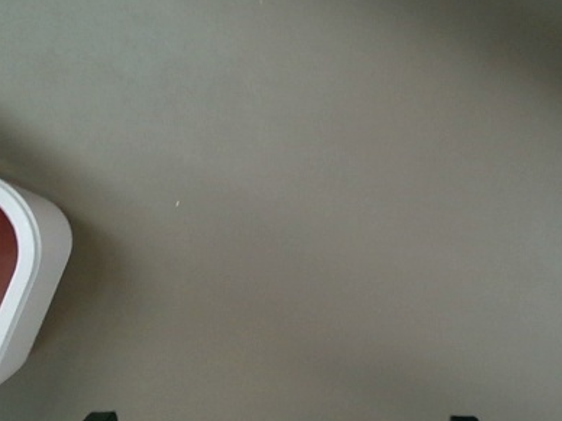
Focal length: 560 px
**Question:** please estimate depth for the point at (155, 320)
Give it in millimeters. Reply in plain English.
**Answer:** Relative to the camera, the point at (155, 320) sits at a depth of 582 mm.

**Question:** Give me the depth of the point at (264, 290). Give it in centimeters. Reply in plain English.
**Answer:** Along the camera's viewing axis, the point at (264, 290) is 57.7 cm out.

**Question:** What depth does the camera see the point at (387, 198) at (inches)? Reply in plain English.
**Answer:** The depth of the point at (387, 198) is 22.5 in.

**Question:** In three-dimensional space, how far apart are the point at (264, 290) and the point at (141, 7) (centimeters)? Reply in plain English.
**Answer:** Straight-line distance, the point at (264, 290) to the point at (141, 7): 31.0 cm.

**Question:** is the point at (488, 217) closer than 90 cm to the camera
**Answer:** yep

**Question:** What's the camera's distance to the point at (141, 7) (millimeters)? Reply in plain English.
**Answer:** In camera coordinates, the point at (141, 7) has a depth of 578 mm.

